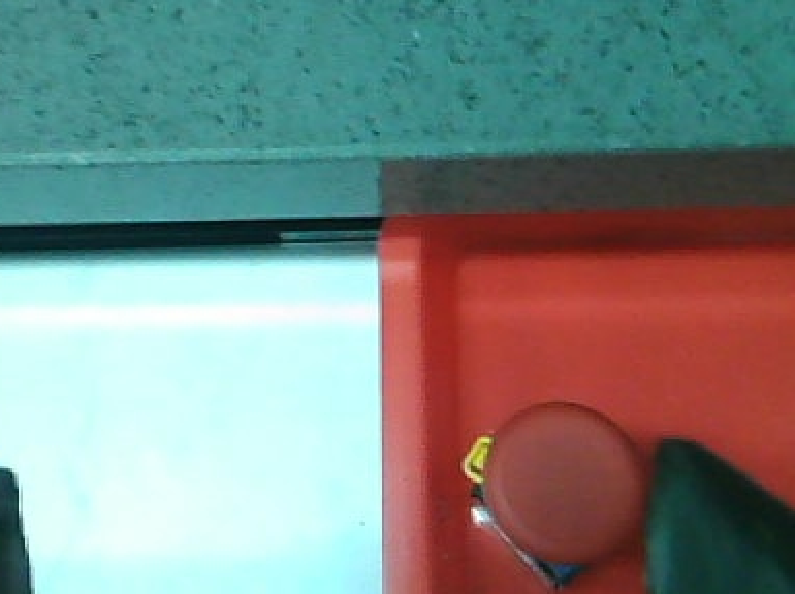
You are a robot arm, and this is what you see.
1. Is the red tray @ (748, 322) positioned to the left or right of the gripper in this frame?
Right.
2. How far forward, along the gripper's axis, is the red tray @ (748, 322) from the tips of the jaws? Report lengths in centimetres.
Approximately 19.9 cm.
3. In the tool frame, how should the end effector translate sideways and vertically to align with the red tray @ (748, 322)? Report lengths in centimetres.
Right 12.9 cm, down 6.2 cm.
